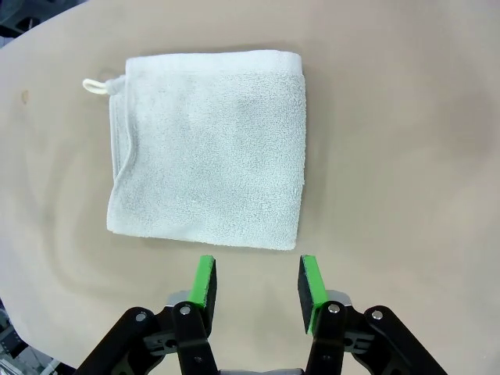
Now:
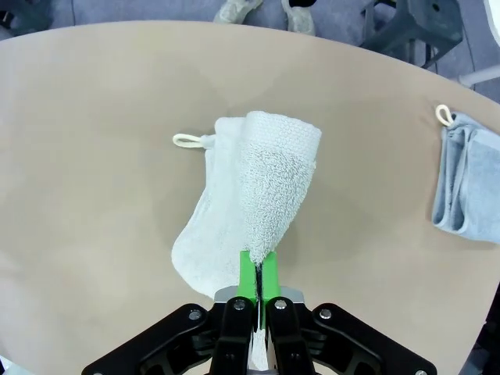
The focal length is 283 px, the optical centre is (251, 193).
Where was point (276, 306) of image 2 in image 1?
on the gripper
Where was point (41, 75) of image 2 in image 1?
[116, 38]
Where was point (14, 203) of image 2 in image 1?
[106, 204]
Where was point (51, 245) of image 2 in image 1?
[168, 247]
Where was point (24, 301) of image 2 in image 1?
hidden
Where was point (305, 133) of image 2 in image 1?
moved
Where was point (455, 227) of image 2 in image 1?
out of view
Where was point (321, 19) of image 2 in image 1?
out of view
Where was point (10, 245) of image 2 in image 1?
[107, 256]
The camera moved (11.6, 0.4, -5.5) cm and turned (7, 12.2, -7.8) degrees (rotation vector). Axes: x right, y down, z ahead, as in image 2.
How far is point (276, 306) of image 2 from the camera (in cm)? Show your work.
In image 1: it moves with the camera, so can't triangulate
Estimated depth ≈ 10.0 cm
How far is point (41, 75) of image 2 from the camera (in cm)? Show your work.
In image 1: (116, 38)
Lens distortion: too large to triangulate
Estimated depth ≈ 28.9 cm
